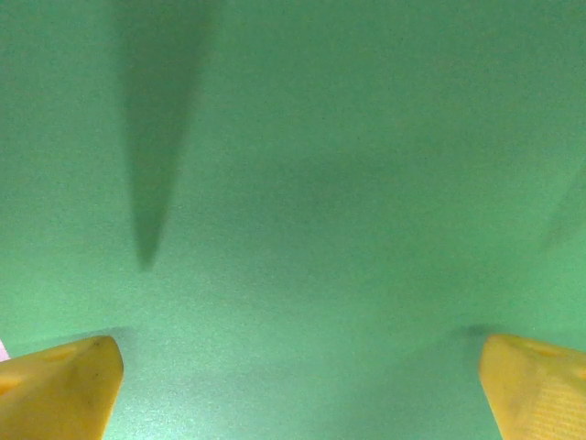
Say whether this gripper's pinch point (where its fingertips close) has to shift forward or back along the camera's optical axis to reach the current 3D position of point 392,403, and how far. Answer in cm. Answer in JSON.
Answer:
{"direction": "forward", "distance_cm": 2.3}

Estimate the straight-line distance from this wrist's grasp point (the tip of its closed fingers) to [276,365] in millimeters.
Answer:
19

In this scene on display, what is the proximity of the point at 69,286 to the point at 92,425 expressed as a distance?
0.118 feet

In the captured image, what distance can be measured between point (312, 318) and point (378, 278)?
0.072ft

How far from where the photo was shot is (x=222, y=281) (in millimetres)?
96

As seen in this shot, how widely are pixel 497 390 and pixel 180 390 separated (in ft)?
0.30

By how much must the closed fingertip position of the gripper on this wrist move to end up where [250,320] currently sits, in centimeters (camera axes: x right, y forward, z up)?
(-1.4, 0.8, 0.6)

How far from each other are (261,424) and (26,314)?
80mm

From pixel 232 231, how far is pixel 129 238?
2.6 centimetres

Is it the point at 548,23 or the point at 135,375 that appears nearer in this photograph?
the point at 548,23

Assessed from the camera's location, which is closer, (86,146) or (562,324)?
(86,146)

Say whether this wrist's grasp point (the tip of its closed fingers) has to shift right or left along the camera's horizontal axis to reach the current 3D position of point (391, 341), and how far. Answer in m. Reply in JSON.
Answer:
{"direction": "right", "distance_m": 0.027}

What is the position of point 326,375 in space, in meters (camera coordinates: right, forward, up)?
(0.010, 0.111, -0.048)

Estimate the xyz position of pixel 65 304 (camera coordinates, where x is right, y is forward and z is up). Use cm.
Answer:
(-6.4, 10.0, -2.4)

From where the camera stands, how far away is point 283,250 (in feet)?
0.30

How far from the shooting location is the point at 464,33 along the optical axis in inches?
2.81

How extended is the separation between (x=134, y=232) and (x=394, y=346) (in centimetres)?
7.9

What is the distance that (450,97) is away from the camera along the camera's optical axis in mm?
77

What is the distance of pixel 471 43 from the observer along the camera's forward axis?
7.2 centimetres

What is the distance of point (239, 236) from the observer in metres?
0.09

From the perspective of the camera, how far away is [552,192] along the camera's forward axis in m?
0.09

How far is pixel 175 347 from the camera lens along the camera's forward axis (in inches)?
4.18

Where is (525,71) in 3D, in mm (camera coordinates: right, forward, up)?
(48, 74, 31)

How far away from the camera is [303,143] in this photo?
81mm

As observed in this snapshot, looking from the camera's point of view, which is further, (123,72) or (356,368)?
(356,368)
